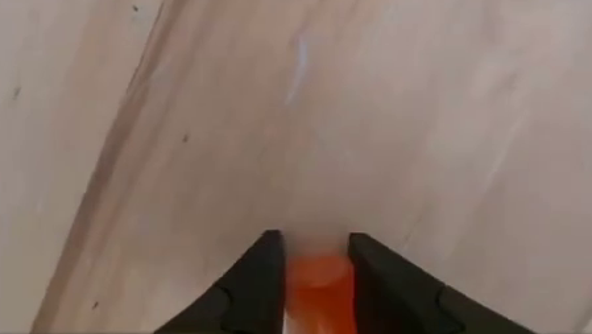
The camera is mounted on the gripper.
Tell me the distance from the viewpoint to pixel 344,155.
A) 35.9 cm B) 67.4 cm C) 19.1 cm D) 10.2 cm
D)

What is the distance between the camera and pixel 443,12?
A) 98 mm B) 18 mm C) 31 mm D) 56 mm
A)

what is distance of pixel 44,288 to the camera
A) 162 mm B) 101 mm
B)

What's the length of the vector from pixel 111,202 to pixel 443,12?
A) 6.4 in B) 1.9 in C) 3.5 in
C)

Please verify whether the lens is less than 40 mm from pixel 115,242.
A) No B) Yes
A)

